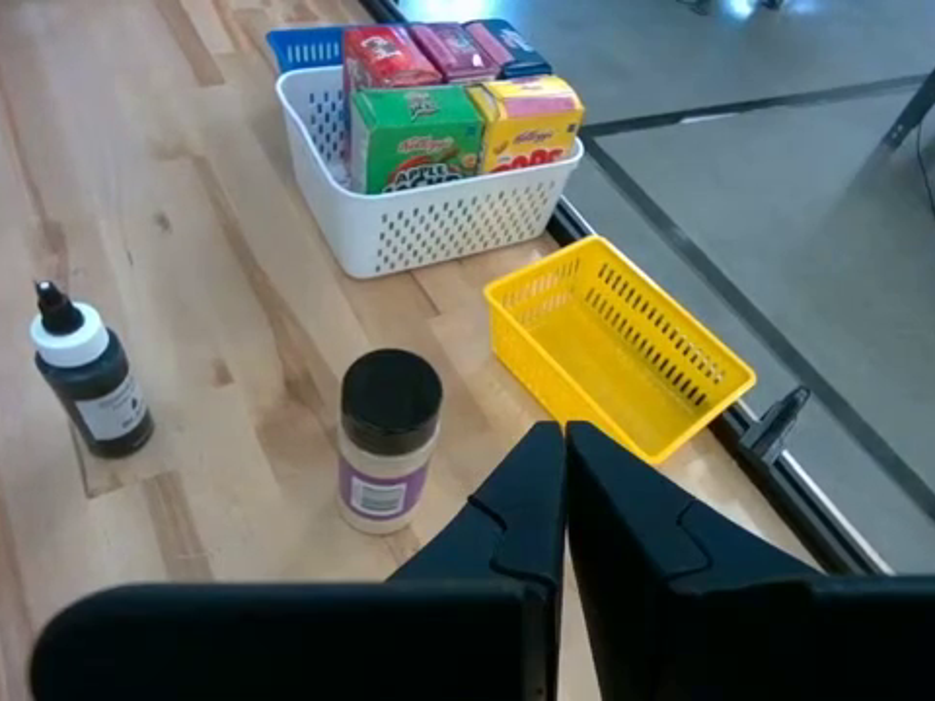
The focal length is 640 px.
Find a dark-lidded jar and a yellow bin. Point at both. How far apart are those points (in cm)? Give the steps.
Dark-lidded jar: pixel (392, 386), depth ≈ 28.1 cm
Yellow bin: pixel (626, 368), depth ≈ 45.5 cm
Offset across the image ≈ 13.3 cm
Depth offset = 45.5 - 28.1 = 17.4 cm
Straight-line distance = √(offset across the image² + depth offset²) = √(13.3² + 17.4²) = 21.9 cm
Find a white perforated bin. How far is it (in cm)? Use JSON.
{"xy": [406, 230], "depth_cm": 42.5}
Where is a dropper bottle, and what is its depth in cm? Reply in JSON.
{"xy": [80, 353], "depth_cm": 27.9}
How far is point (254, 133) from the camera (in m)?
0.534
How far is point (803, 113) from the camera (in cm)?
263.9
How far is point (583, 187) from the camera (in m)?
2.014
